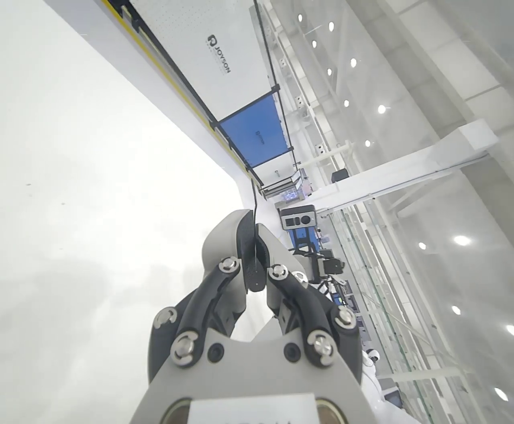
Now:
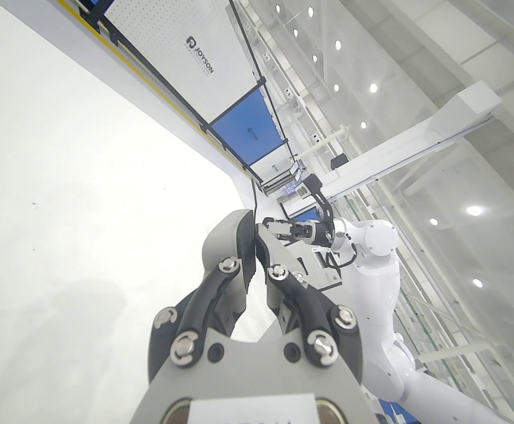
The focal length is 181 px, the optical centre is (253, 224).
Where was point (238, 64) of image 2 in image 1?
[255, 69]
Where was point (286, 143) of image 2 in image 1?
[291, 151]
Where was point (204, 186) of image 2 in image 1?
[212, 191]
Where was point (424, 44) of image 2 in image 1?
[435, 75]
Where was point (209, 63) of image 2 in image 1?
[226, 63]
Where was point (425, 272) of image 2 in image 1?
[408, 293]
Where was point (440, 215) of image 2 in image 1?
[429, 240]
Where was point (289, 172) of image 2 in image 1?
[290, 179]
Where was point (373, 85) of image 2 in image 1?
[382, 106]
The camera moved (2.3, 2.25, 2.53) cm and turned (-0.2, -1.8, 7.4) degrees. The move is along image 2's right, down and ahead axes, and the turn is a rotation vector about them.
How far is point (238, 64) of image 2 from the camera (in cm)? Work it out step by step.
Same point in image 1: (255, 69)
Lens distortion: small
Without the rotation = (255, 69) rotated by (0.2, 1.8, -7.4) degrees = (241, 69)
Disparity in y = 69 - 64 = 5 px, too small to triangulate
Depth by eye ≈ 195.6 cm
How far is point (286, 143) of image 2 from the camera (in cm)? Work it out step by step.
Same point in image 1: (291, 151)
Lens distortion: small
Without the rotation = (291, 151) rotated by (0.2, 1.8, -7.4) degrees = (287, 145)
Disparity in y = 145 - 143 = 2 px, too small to triangulate
Depth by eye ≈ 320.0 cm
